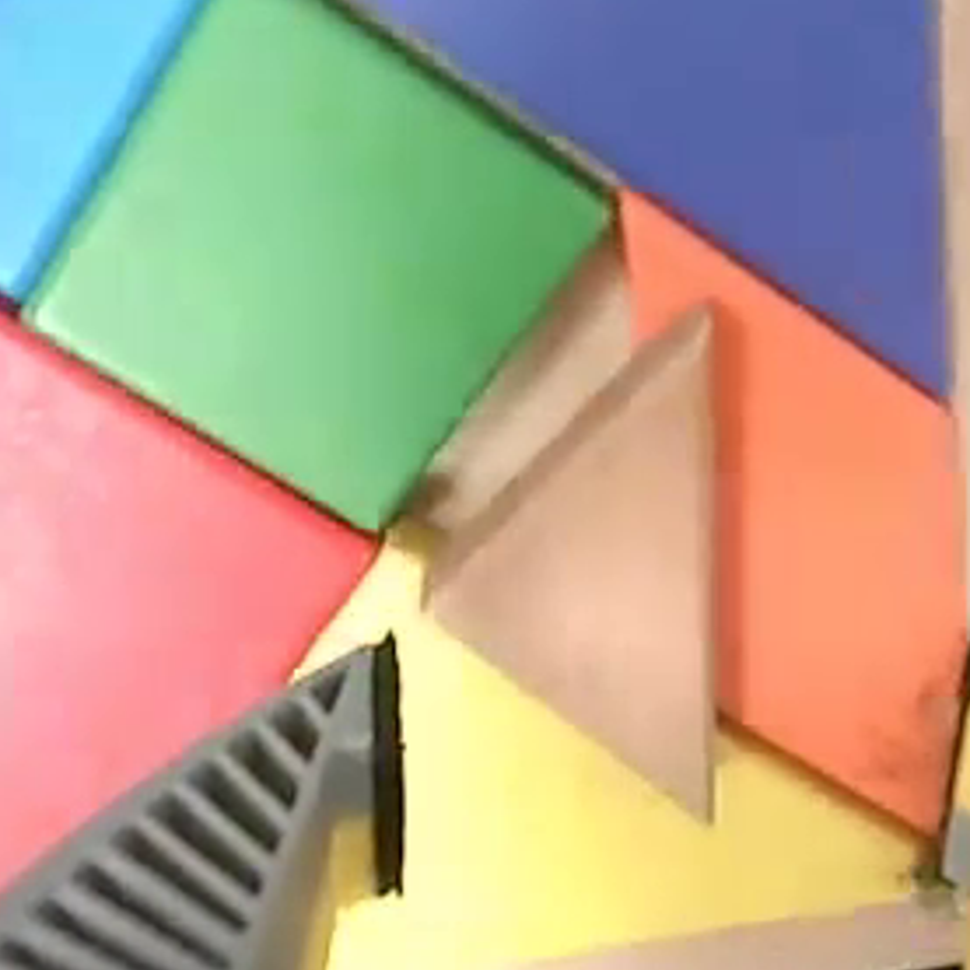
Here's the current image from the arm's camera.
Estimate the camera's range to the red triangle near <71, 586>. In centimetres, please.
14.9 centimetres
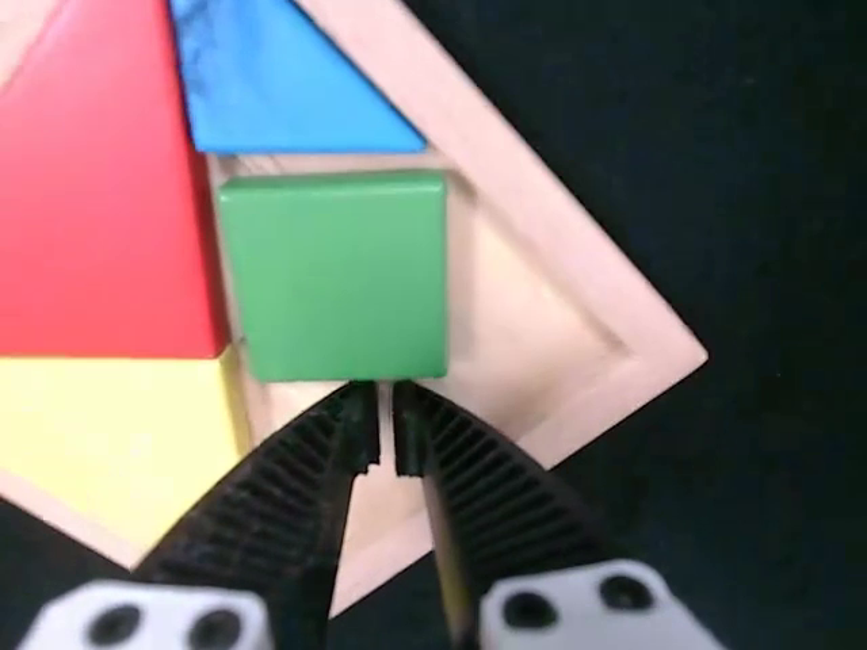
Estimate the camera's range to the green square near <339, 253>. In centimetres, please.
10.0 centimetres
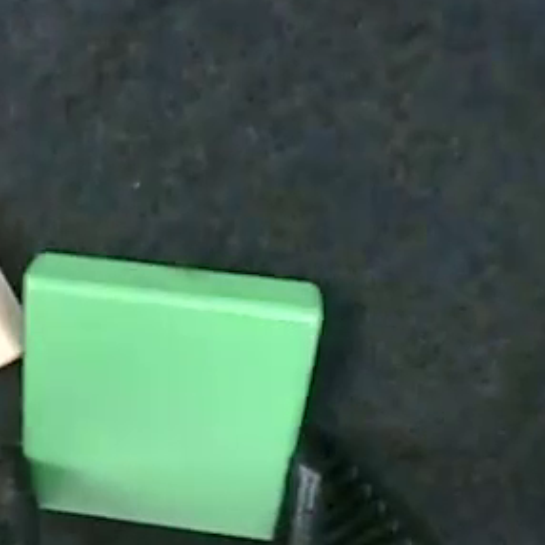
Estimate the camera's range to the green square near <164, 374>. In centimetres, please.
10.8 centimetres
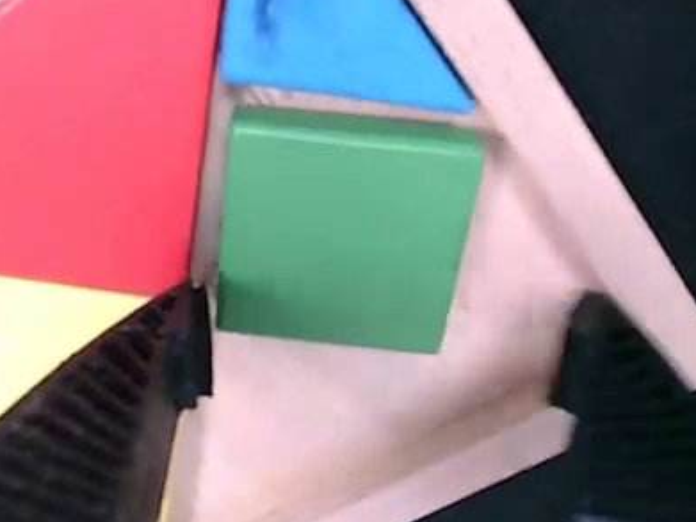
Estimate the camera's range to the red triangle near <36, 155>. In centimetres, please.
11.8 centimetres
